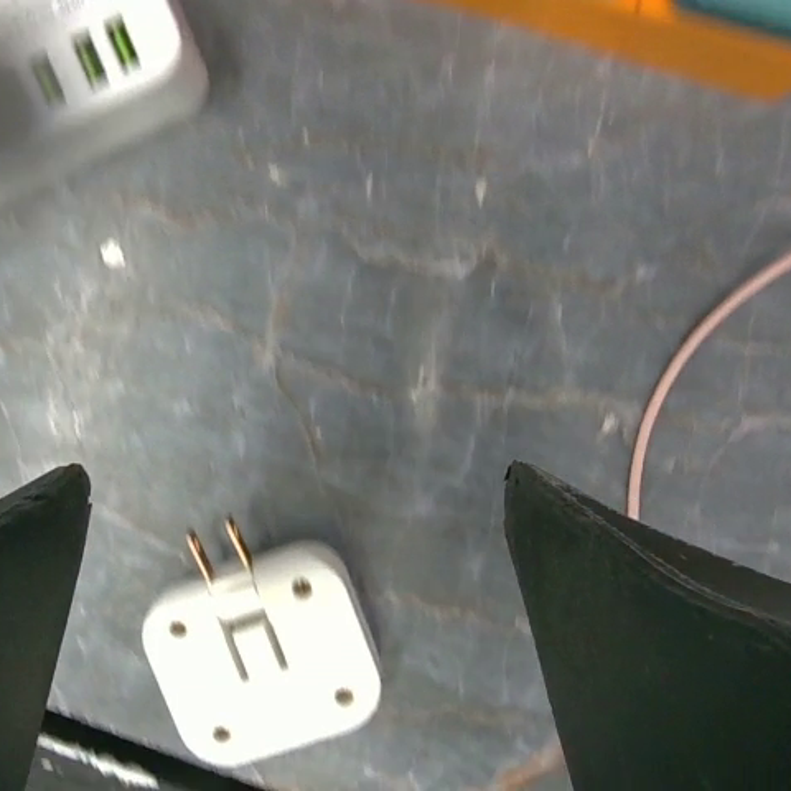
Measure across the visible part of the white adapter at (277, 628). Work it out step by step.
Real span ≈ 6.6 cm
Edge pixels: (153, 673), (356, 600)
Span in the image = √((356 - 153)² + (673 - 600)²) = 216 px
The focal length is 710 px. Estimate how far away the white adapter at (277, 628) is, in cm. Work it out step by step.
Distance from the camera = focal length · real span / span in the image = 710 · 6.6 / 216 = 21.7 cm
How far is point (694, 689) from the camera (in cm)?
7.9
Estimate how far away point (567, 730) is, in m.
0.116
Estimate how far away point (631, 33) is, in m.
0.184
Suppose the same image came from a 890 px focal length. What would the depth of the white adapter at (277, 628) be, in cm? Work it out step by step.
Distance from the camera = focal length · real span / span in the image = 890 · 6.6 / 216 = 27.2 cm
